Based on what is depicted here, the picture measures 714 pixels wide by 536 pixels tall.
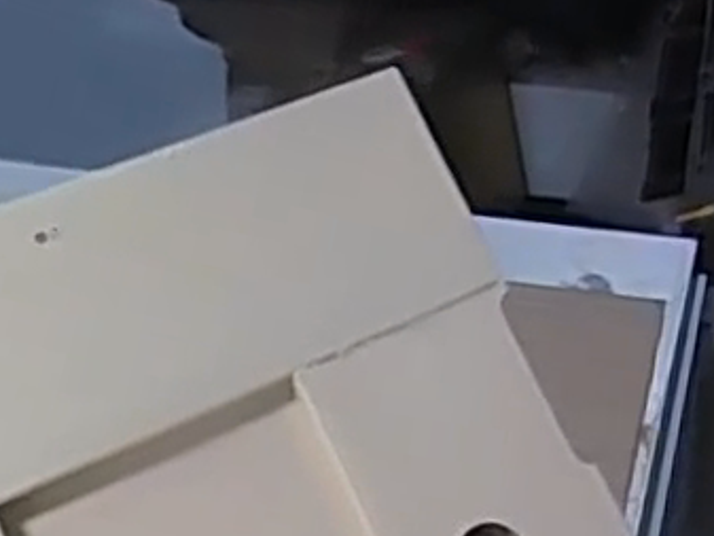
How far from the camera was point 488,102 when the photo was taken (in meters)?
2.22

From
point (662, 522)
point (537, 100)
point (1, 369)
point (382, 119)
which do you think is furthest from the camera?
point (537, 100)

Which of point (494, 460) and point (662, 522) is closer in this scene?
point (494, 460)

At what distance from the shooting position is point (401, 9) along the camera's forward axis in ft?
6.91

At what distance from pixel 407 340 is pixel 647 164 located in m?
1.70

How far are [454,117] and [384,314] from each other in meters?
1.97

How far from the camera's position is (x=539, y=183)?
224.9cm

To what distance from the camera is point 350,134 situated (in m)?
0.28

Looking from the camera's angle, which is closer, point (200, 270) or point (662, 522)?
point (200, 270)

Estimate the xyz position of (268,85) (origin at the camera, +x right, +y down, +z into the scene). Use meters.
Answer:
(-0.128, -0.263, 2.034)

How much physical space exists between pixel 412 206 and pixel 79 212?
0.06 metres

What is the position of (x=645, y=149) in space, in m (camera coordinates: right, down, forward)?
(0.412, -0.169, 1.982)

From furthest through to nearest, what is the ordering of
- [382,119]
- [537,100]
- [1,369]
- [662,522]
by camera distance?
[537,100], [662,522], [382,119], [1,369]

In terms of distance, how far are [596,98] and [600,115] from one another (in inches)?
1.09

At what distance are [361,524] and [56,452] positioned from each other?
0.06 metres

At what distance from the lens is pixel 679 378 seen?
99.2 centimetres

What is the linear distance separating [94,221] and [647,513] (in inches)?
26.84

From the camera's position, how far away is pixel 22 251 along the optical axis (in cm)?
26.3

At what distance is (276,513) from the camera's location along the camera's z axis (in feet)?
0.86

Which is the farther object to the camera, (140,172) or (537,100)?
(537,100)

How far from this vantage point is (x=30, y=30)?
1810 mm

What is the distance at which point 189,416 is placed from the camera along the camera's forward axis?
0.26 m

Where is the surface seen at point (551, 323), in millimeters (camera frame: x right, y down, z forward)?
(146, 42, 1053)
